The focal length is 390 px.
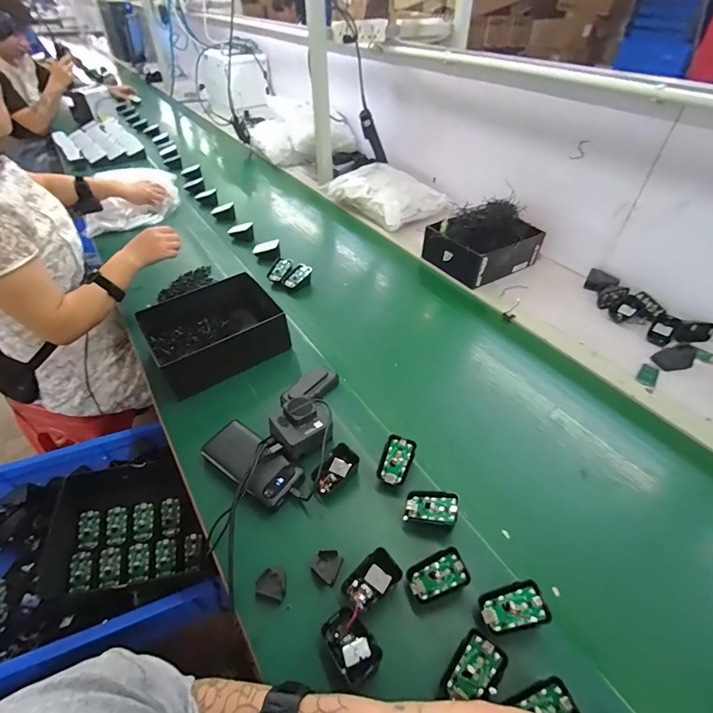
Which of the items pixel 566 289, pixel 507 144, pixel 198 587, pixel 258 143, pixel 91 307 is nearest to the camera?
pixel 198 587

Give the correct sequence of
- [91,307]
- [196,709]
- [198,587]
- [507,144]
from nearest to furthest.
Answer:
[196,709]
[198,587]
[91,307]
[507,144]

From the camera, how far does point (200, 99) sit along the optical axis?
2.225 m

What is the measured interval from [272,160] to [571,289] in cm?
124.2

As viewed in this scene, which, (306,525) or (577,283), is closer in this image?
(306,525)

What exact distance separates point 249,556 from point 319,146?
1.227 metres

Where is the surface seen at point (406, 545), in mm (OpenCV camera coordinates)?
(66, 251, 521)

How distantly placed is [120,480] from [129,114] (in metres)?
2.110

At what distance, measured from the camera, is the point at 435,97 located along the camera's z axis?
1.184 meters

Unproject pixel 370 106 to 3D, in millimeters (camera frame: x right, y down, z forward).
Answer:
(46, -832, 1305)

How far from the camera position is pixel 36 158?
2.135 m

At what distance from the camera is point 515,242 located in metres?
0.936

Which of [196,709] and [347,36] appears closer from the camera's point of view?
[196,709]

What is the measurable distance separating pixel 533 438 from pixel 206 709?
1.774 feet

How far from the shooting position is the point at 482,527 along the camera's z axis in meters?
0.619

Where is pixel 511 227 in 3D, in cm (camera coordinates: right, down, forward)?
(37.0, -30.7, 93.6)

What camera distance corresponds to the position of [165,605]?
2.086 feet

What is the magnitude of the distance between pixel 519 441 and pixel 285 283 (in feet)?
1.990

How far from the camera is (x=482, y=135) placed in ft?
3.665

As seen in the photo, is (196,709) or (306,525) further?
(306,525)

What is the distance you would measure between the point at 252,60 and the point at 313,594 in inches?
90.43

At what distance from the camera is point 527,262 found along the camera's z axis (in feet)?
3.308

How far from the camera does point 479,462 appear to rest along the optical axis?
64.9 centimetres
